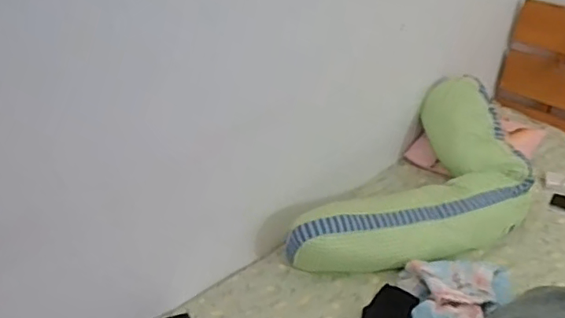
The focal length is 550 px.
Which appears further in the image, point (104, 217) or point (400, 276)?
point (400, 276)

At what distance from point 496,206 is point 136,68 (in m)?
0.934

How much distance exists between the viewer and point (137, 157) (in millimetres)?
1033

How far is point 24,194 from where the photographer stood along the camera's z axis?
83.9 cm

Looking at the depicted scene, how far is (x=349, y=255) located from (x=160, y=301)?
16.89 inches

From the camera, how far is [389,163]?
1.681m

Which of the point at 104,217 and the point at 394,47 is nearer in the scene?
the point at 104,217

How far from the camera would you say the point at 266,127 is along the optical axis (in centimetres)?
130.2

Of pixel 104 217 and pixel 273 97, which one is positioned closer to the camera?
pixel 104 217

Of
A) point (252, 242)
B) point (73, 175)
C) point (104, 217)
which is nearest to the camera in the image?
point (73, 175)

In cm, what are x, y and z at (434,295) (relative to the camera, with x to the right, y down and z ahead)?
(31.9, 28.6, 115.5)

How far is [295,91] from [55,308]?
689 mm

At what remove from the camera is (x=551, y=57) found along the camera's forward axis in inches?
76.49

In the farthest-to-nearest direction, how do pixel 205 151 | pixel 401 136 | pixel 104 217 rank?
pixel 401 136
pixel 205 151
pixel 104 217

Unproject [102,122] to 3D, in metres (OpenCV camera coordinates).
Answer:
(-0.307, -0.062, 0.940)

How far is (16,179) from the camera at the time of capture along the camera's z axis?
2.646ft

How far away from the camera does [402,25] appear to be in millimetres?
1474

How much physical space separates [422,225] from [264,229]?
376mm

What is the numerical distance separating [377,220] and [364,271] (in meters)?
0.123

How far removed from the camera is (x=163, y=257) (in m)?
1.169

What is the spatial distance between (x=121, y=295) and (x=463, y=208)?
80.9 cm

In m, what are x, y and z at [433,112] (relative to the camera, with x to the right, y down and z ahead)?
(0.454, -0.138, 1.653)

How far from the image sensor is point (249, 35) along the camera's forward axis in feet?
3.814
